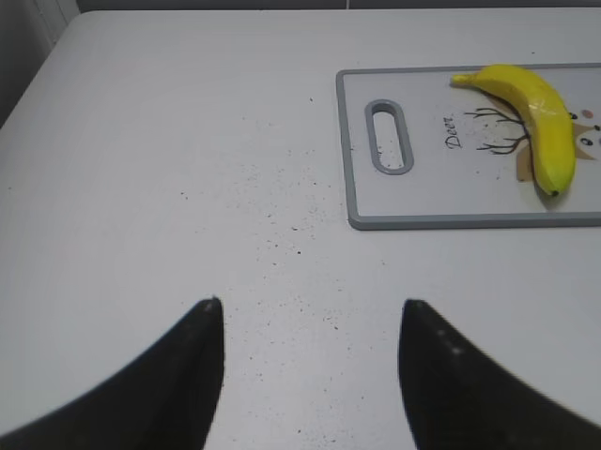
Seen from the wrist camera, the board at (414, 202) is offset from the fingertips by 10cm right.
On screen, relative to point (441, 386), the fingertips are higher.
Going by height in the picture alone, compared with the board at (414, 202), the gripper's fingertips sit lower.
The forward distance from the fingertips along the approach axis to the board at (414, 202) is 29cm.
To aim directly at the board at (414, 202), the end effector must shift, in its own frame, down.
